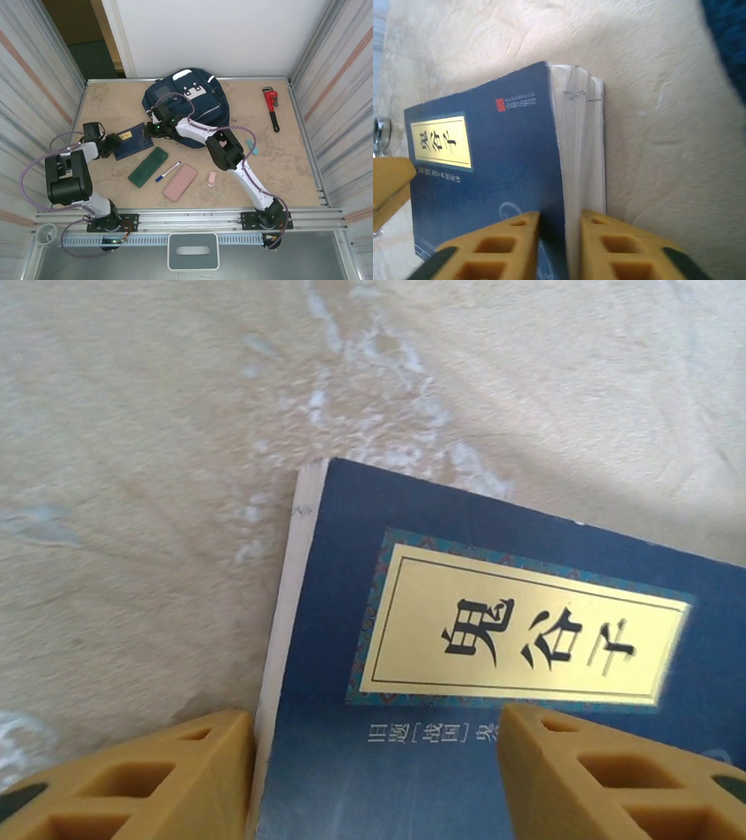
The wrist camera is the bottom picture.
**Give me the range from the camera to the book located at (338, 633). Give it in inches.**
Looks like 3.3 in.

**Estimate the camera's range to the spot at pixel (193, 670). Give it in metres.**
0.091 m.

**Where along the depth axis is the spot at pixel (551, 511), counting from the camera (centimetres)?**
13.0 cm, roughly.

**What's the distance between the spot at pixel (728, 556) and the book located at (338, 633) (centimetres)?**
16.2 cm

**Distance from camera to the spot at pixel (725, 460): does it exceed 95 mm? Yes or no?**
Yes.

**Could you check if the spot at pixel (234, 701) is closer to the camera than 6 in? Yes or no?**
Yes.

